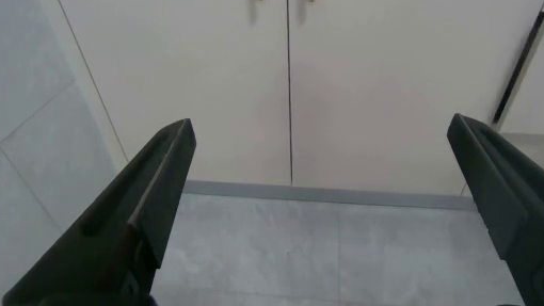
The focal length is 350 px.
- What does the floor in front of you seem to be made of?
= It seems to be made of smooth ceramic or stone-look tiles.
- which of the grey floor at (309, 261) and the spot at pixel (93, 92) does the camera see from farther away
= grey floor at (309, 261)
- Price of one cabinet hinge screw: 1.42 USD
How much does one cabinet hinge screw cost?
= 1.42 USD
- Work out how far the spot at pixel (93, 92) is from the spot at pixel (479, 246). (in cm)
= 99.3
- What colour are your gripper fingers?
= My gripper fingers are black.
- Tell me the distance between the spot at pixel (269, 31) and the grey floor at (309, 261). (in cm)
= 55.6
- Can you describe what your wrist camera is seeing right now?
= I see a pair of pale cabinet doors standing above a tiled floor, with a narrow strip running along their base. Two dark gripper fingers reach in from the left and right edges, and there is nothing between them. The top of the view shows the lower ends of what look like door handles.
